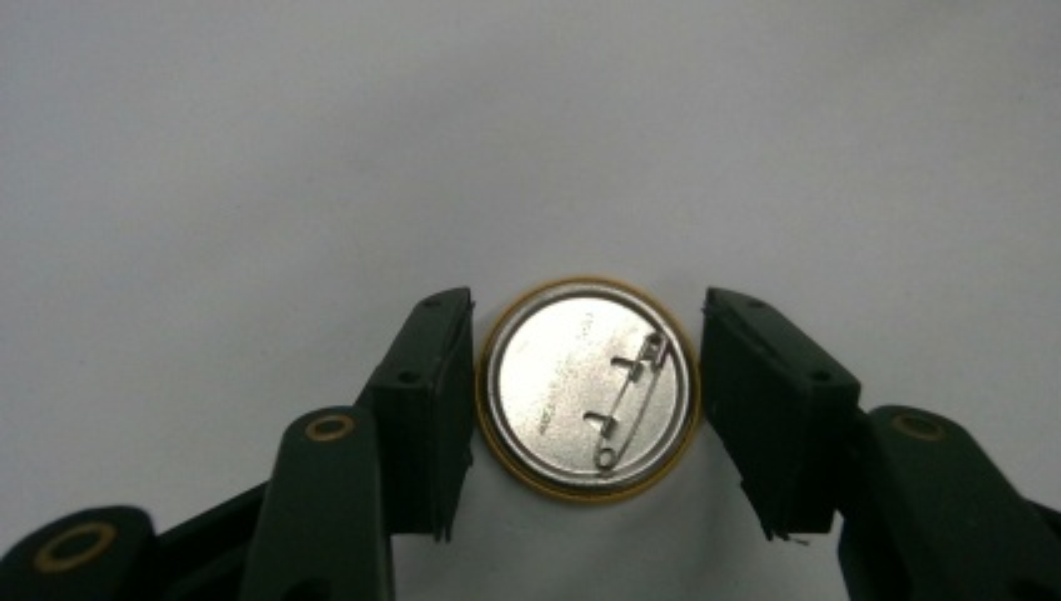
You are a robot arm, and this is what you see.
For a 2in opening, is the round pin badge narrow enough? True or false?
true
How far does the round pin badge lie from the point of view of this shot?
3.6in
